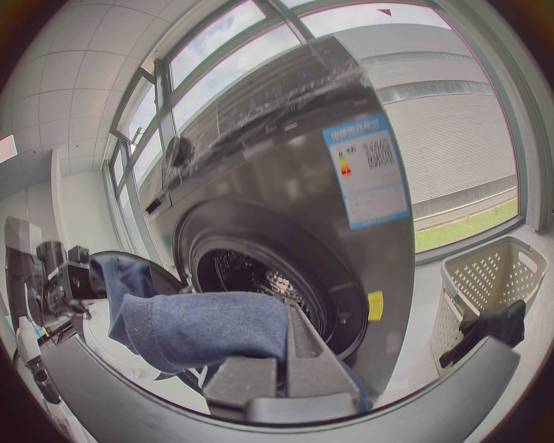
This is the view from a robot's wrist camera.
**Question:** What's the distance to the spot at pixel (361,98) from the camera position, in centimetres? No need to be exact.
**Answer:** 11cm

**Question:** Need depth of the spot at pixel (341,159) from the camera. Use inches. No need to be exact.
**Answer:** 5in

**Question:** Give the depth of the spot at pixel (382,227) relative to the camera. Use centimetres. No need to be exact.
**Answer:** 14cm

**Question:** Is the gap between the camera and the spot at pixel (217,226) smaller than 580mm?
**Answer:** Yes

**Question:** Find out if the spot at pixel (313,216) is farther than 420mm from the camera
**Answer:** No

